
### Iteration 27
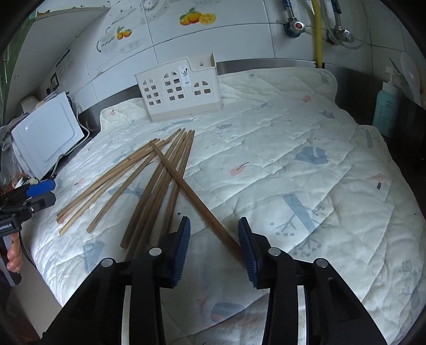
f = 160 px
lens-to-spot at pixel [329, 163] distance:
156 millimetres
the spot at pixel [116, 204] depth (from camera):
179 millimetres
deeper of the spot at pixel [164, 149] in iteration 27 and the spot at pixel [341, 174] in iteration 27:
the spot at pixel [164, 149] in iteration 27

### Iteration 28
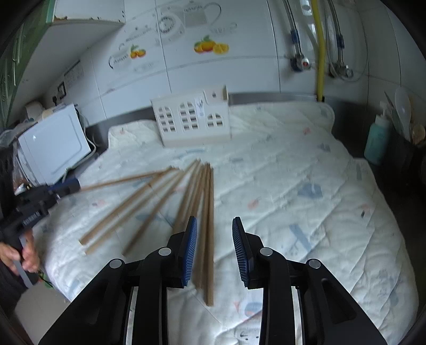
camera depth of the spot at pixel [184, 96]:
342 millimetres
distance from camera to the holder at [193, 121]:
381 millimetres
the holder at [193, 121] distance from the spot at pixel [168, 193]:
201 millimetres
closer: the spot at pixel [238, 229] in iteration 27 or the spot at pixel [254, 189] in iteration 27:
the spot at pixel [238, 229] in iteration 27
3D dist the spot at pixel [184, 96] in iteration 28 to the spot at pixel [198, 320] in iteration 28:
404 millimetres
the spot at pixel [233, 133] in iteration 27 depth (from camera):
253 millimetres
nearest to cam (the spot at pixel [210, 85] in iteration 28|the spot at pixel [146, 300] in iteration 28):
the spot at pixel [146, 300] in iteration 28
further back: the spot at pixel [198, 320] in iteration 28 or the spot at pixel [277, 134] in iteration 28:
the spot at pixel [277, 134] in iteration 28
